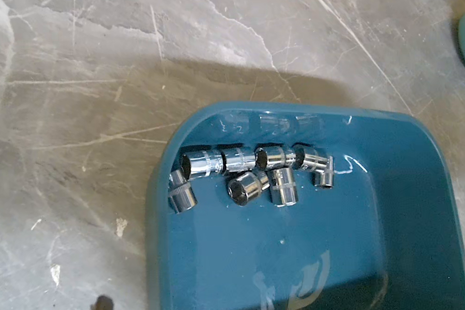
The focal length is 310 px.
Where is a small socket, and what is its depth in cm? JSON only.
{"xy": [246, 185], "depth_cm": 21.8}
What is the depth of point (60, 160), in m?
0.187
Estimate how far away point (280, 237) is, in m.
0.243
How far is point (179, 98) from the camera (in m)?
0.229
